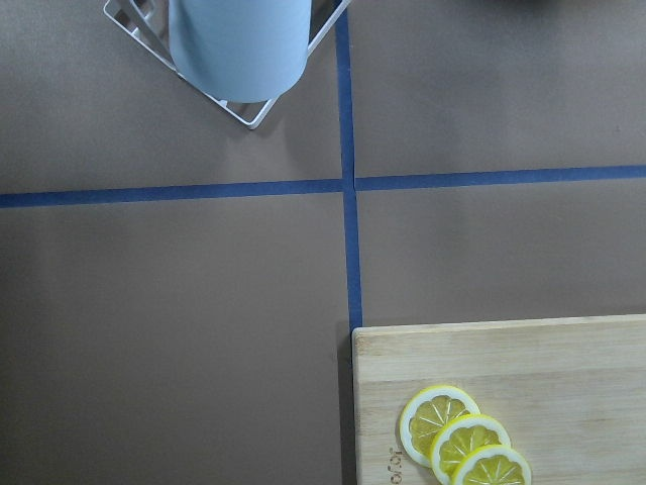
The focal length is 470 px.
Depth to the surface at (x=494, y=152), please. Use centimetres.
35.3 cm
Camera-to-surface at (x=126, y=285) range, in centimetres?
34.4 cm
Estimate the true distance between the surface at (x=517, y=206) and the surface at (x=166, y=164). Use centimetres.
26.3 cm
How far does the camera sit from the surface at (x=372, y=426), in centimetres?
33.8 cm
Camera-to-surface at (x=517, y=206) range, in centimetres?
35.3 cm
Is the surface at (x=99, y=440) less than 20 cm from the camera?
no
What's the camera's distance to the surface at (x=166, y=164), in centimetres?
34.4 cm
